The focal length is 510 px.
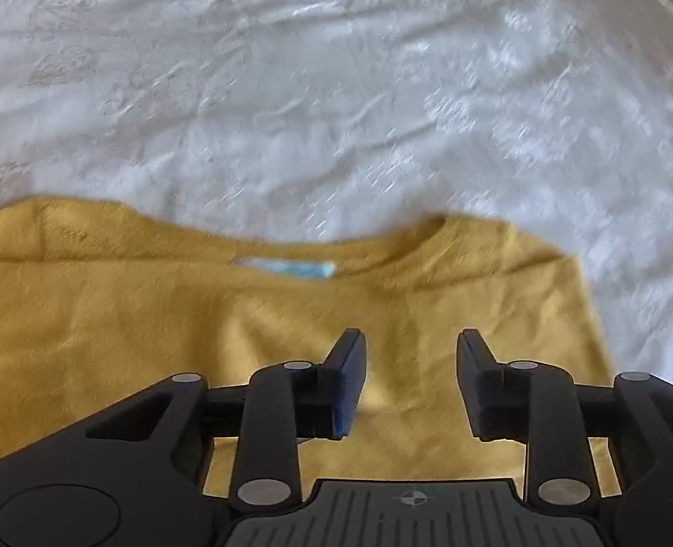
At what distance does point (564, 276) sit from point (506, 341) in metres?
0.085

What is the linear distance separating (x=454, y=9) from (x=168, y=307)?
50.7cm

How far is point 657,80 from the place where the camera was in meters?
0.655

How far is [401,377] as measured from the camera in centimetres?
27.6

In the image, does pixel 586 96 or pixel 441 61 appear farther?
pixel 586 96

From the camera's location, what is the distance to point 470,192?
0.374 m

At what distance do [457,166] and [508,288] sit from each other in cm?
11.3

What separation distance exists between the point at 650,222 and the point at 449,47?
10.94 inches

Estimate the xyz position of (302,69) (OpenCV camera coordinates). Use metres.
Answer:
(-0.032, -0.166, 0.395)

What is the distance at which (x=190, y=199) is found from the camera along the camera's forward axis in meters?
0.301

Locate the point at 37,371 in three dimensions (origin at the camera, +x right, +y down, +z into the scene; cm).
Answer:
(-15.1, 5.1, 22.0)

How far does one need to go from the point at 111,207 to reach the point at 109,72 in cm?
12.7

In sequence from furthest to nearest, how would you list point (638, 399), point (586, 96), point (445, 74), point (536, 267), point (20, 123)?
1. point (586, 96)
2. point (445, 74)
3. point (536, 267)
4. point (20, 123)
5. point (638, 399)

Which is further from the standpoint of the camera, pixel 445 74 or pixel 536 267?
pixel 445 74

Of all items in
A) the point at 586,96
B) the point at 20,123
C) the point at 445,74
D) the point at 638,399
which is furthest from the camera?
the point at 586,96

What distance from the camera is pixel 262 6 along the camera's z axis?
0.431 meters

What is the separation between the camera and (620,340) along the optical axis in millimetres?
340

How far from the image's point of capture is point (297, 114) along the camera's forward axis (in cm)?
36.3

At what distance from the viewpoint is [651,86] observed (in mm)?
627

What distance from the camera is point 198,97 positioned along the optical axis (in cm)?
34.6

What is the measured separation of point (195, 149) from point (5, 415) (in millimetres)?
203

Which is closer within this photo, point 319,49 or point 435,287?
point 435,287

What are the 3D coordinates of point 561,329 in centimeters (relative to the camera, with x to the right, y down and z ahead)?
(15.3, 4.1, 32.5)
